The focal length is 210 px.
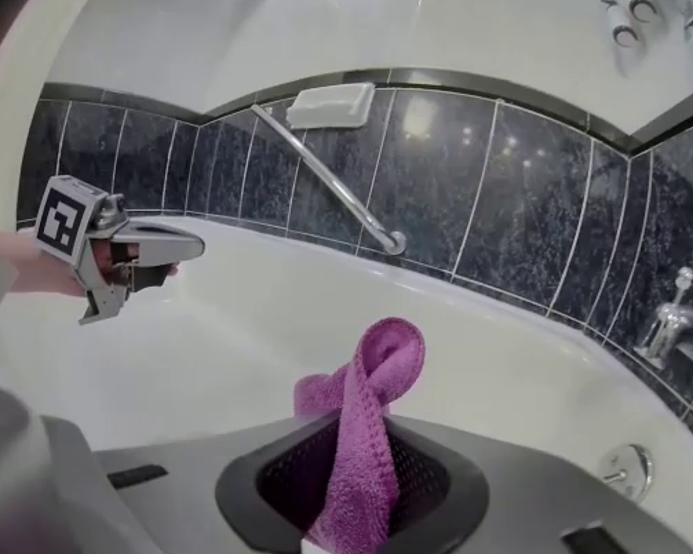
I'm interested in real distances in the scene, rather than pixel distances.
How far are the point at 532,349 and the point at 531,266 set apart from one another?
6.69 inches

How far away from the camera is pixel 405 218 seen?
0.448 metres

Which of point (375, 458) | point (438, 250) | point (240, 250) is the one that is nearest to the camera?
point (375, 458)

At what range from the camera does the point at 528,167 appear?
315 millimetres

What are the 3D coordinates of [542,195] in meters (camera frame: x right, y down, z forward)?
(0.388, -0.181, 0.311)

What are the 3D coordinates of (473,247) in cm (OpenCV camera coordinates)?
(26.3, -6.8, 39.1)

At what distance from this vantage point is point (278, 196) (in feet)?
1.961

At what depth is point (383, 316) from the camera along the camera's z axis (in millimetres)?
434

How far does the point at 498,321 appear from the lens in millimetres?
327

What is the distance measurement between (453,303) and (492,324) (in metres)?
0.085

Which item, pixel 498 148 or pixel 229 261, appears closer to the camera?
pixel 498 148

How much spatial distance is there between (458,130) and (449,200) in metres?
0.160

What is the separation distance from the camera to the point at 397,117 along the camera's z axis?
16.59 inches

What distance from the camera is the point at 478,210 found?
0.376 metres

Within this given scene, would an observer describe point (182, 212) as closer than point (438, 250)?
No

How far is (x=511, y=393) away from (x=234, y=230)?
89.7cm

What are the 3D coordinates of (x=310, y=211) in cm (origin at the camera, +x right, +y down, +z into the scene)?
(-9.7, -17.8, 55.7)

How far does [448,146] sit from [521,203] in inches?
7.55

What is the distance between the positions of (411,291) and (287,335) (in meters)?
0.348

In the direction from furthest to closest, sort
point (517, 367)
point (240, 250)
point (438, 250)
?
point (240, 250)
point (438, 250)
point (517, 367)

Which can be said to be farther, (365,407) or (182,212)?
(182,212)

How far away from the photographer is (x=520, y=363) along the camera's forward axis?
11.57 inches

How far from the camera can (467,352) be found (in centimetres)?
34.9
